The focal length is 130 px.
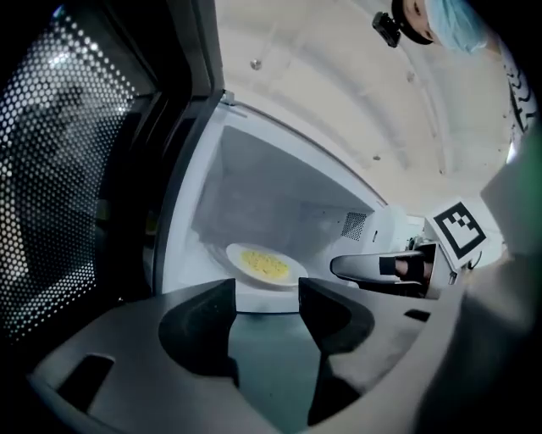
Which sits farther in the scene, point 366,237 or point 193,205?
point 366,237

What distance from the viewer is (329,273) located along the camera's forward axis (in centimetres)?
26.1

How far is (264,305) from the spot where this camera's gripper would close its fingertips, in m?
0.092

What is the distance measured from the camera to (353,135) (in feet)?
9.254

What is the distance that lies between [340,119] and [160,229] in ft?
12.887

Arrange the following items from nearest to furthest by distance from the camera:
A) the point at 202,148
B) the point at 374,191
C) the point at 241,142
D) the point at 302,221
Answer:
the point at 202,148, the point at 241,142, the point at 374,191, the point at 302,221

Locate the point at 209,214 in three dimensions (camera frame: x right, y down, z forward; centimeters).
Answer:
(-17.3, -0.9, 34.6)

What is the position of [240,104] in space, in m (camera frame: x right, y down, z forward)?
(-0.032, -0.118, 0.107)

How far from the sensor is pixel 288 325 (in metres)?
0.165

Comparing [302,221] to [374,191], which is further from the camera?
[302,221]

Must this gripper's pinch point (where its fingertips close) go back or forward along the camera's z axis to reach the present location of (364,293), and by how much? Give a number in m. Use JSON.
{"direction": "back", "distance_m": 0.056}

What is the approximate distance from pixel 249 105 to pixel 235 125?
0.092 feet

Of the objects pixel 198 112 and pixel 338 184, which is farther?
pixel 338 184

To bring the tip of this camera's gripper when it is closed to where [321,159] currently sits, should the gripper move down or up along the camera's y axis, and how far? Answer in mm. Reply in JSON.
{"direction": "up", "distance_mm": 126}

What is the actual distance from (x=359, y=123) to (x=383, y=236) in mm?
3705

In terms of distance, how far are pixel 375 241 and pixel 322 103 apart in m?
3.572

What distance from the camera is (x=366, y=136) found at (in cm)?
263.8

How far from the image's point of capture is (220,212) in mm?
373

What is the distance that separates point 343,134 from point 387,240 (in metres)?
4.136

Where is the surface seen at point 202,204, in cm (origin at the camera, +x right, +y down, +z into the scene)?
(-17.1, -3.1, 30.2)

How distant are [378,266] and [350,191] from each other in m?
0.113

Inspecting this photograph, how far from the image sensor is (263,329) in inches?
5.82

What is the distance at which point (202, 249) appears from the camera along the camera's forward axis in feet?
0.701

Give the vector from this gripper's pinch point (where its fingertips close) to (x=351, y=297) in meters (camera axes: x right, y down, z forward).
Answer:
(0.034, -0.012, -0.056)

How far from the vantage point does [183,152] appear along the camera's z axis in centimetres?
8.2

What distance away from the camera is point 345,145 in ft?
11.046

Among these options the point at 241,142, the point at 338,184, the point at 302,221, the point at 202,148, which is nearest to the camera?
the point at 202,148
